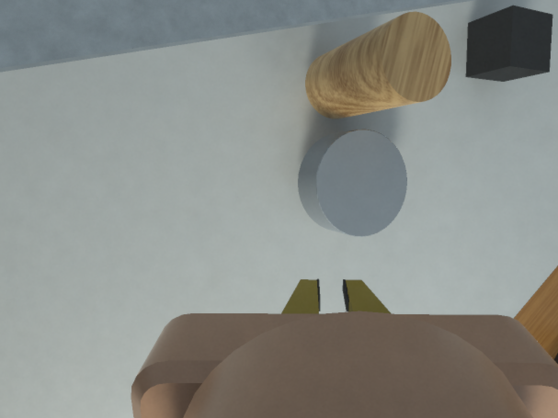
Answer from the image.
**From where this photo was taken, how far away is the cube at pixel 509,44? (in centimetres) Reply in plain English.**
The cube at pixel 509,44 is at a depth of 23.8 cm.

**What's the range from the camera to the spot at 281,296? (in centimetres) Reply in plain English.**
The spot at 281,296 has a depth from the camera of 23.5 cm.

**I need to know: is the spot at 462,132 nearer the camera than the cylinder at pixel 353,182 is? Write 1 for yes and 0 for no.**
0

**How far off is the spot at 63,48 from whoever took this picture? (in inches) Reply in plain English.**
Measured from the camera, the spot at 63,48 is 33.8 in away.

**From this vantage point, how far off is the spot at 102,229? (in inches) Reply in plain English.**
The estimated depth of the spot at 102,229 from the camera is 7.9 in.

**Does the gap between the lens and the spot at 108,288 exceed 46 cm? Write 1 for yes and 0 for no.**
0

